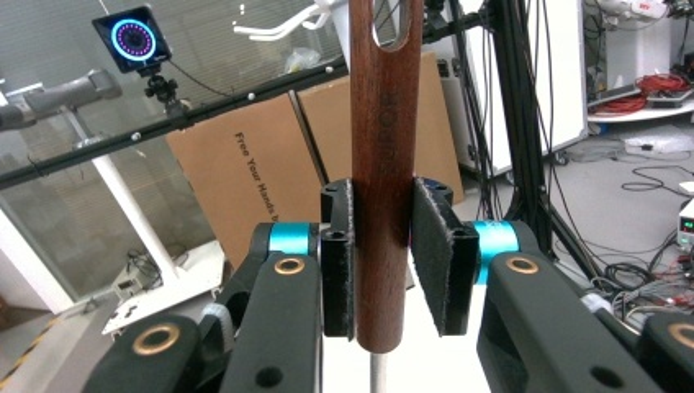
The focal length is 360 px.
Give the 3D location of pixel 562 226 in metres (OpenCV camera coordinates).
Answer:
(0.797, 0.114, 1.309)

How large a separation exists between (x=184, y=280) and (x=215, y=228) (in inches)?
21.51

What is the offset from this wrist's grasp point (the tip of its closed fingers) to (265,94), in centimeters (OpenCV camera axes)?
(-25.4, -31.5, 96.6)

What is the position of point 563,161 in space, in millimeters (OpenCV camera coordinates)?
(1359, -217, 2213)

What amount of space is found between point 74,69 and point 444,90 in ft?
7.48

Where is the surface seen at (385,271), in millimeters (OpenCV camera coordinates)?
(13, 26, 123)

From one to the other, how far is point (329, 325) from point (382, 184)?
0.04 m

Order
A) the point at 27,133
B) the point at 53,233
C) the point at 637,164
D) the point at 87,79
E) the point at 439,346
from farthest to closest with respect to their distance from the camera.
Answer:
1. the point at 53,233
2. the point at 27,133
3. the point at 637,164
4. the point at 87,79
5. the point at 439,346

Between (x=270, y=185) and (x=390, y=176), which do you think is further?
(x=270, y=185)

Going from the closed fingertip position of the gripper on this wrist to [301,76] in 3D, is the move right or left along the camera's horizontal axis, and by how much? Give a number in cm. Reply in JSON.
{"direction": "left", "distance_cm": 14.5}

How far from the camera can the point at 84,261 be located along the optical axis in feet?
8.38

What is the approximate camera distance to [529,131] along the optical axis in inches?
47.98

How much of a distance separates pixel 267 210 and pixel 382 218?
1.90 metres

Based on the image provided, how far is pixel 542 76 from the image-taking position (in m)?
2.02

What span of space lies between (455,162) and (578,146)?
0.88 meters

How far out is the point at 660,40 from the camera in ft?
7.30

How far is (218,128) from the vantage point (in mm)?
1765

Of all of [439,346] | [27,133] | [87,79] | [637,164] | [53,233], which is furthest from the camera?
[53,233]

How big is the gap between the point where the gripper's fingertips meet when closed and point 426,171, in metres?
2.04

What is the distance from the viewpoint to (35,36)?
6.876 feet

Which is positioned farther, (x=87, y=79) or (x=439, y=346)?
(x=87, y=79)

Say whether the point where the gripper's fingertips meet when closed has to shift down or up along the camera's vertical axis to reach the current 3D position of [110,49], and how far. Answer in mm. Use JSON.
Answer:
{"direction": "up", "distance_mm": 361}

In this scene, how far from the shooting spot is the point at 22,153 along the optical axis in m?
2.17

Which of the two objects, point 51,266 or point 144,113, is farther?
point 51,266

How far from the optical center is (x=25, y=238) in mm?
2432

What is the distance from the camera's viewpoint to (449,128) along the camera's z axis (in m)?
2.08

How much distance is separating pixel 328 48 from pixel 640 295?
212.8 centimetres
